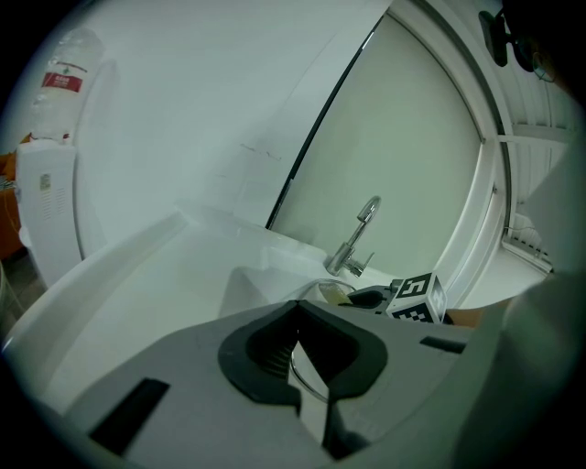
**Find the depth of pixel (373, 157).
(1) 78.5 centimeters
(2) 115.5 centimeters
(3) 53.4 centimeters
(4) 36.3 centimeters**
(3) 53.4 centimeters

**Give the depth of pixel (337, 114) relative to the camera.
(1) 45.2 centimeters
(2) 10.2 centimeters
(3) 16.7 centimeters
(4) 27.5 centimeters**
(1) 45.2 centimeters

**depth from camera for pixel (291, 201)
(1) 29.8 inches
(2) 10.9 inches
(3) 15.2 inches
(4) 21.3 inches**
(4) 21.3 inches

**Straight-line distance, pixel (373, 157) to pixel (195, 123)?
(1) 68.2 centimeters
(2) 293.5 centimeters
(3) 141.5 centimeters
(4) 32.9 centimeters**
(1) 68.2 centimeters

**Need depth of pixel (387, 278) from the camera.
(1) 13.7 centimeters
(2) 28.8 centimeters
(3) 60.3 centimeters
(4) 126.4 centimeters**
(3) 60.3 centimeters

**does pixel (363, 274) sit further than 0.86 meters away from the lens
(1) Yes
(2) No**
(2) No

